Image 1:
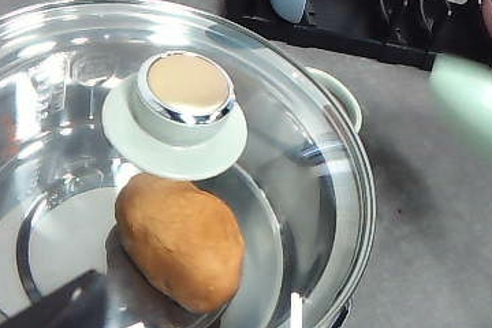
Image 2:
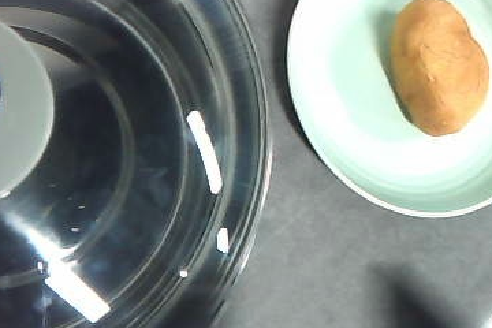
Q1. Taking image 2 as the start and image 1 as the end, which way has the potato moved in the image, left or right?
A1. Left

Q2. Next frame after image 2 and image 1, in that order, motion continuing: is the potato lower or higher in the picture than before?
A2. Lower

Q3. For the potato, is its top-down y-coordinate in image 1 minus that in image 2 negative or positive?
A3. Positive

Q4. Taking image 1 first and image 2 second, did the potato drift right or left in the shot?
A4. Right

